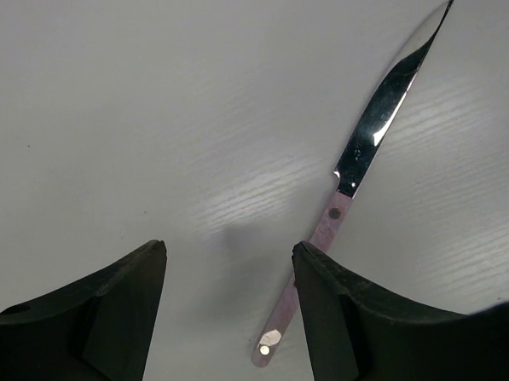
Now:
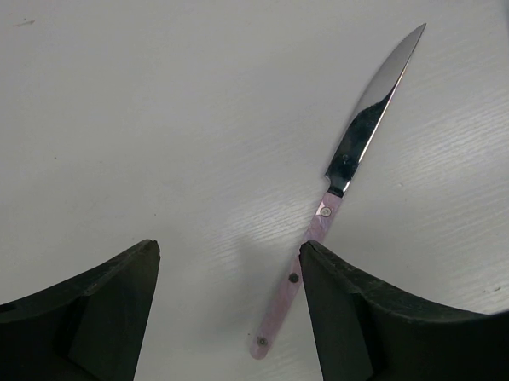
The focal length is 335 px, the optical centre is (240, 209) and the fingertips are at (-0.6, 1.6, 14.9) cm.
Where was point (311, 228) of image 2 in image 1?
[318, 230]
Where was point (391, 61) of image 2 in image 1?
[414, 42]
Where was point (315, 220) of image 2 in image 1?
[322, 222]
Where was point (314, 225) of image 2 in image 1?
[321, 227]
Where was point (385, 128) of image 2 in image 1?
[402, 120]
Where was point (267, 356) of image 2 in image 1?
[270, 363]
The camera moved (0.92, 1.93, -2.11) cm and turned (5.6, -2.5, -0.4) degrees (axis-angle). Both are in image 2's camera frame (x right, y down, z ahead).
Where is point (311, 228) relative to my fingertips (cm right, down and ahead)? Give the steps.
In image 1: (318, 230)
Lens distortion: small
With the camera's turn undone = (318, 230) rotated by (-5.6, 2.5, 0.4) degrees = (334, 264)
Shift in y = 264 - 228 = 36 px
Pixels from centre = 264 - 209 = 55 px
Depth = (focal length * move down - pixels from centre * move ahead) / shift = (335 * 1.93 - 55 * (-2.11)) / 36 = (646.55 - (-116.05)) / 36 = 762.6 / 36 = 21.2 cm
Right of the camera = (x - centre x) * depth / focal length = (311 - 240) * 21.2 / 335 = 4.5 cm
Down from the camera = (y - centre y) * depth / focal length = (228 - 209) * 21.2 / 335 = 1.2 cm
Offset = (right, down, depth) - fingertips = (4.5, 1.2, 21.2) - (-0.6, 1.6, 14.9) = (5.1, -0.4, 6.3) cm
Would closing now pinch that exact spot? no
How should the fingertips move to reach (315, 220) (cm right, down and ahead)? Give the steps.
In image 1: (322, 222)
Lens distortion: small
With the camera's turn undone = (322, 222) rotated by (-5.6, 2.5, 0.4) degrees = (338, 256)
Shift in y = 256 - 220 = 36 px
Pixels from centre = 256 - 209 = 47 px
Depth = (focal length * move down - pixels from centre * move ahead) / shift = (335 * 1.93 - 47 * (-2.11)) / 36 = (646.55 - (-99.17)) / 36 = 745.72 / 36 = 20.7 cm
Right of the camera = (x - centre x) * depth / focal length = (315 - 240) * 20.7 / 335 = 4.6 cm
Down from the camera = (y - centre y) * depth / focal length = (220 - 209) * 20.7 / 335 = 0.7 cm
Offset = (right, down, depth) - fingertips = (4.6, 0.7, 20.7) - (-0.6, 1.6, 14.9) = (5.2, -0.9, 5.8) cm
Would closing now pinch that exact spot? no
